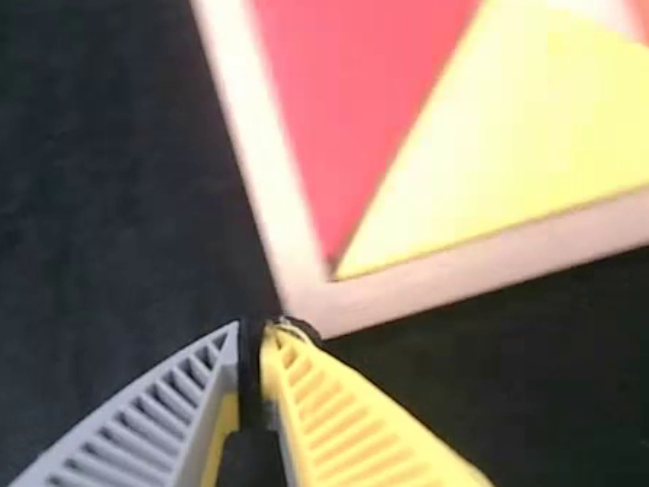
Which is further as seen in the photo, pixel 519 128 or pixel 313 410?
pixel 519 128

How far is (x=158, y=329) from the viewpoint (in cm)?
13.5

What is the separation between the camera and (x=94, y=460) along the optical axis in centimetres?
9.0

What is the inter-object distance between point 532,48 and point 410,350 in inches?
2.51

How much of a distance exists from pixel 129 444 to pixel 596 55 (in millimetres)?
110

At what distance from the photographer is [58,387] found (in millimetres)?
135

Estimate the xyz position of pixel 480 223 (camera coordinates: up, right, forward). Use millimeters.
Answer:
(4, 30, 129)

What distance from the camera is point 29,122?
14.0 centimetres

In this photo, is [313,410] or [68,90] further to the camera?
[68,90]

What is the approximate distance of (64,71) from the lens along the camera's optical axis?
0.463 feet

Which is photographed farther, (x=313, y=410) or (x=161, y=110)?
(x=161, y=110)

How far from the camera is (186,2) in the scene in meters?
0.142

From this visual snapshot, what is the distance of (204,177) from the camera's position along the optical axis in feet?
0.452

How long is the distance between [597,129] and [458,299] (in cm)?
4.2

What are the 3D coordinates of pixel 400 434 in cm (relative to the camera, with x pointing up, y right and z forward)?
(-2.8, 1.1, 9.7)

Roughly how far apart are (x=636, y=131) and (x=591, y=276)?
0.094 feet

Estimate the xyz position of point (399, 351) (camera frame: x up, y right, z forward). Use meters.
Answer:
(-0.021, 0.015, 0.133)

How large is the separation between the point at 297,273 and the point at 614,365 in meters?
0.063

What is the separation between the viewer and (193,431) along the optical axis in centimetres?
9.6

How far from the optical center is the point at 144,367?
135 mm
